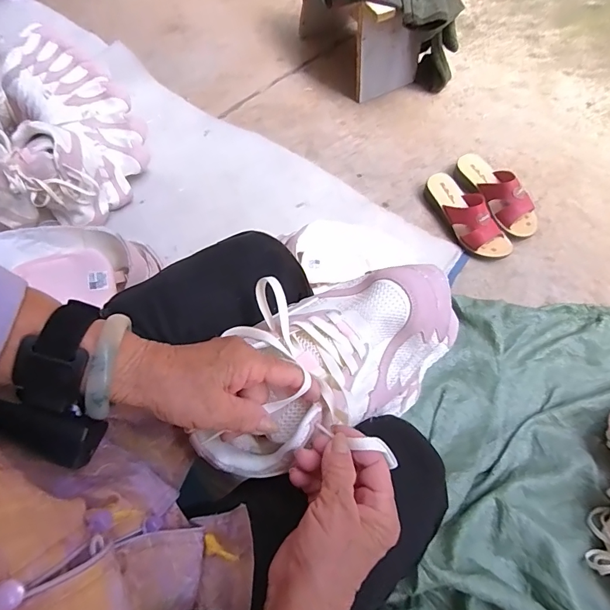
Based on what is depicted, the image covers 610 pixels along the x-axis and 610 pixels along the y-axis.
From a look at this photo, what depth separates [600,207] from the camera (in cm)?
94.3

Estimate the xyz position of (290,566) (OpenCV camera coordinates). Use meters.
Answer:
(-0.008, 0.154, 0.243)

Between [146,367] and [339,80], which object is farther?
[339,80]

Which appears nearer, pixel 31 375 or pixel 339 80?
pixel 31 375

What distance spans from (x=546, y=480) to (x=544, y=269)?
0.435m

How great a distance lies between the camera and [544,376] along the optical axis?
2.543 ft

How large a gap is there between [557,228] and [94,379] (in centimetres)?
98.0

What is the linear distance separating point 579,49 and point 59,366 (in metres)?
1.518

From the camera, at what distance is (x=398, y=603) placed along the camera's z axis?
0.599 metres

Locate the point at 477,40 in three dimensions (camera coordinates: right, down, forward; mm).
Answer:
(492, -754, 1172)

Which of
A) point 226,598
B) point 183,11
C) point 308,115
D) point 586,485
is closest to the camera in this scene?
point 226,598

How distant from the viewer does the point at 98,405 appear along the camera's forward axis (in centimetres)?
24.4

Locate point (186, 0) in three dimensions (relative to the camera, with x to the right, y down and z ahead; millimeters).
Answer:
(-345, -884, 1194)

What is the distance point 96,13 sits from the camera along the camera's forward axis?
1177 millimetres

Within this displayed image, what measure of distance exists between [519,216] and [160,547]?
889 millimetres

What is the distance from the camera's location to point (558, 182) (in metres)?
0.961

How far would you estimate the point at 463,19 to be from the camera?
119.6 centimetres

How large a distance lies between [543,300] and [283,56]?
2.927ft

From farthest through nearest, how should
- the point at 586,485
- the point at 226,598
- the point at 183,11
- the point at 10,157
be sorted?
the point at 183,11, the point at 10,157, the point at 586,485, the point at 226,598

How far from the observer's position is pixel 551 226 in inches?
35.90

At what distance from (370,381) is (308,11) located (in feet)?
3.543

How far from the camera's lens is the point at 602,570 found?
2.010 feet

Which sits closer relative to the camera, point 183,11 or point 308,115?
point 308,115
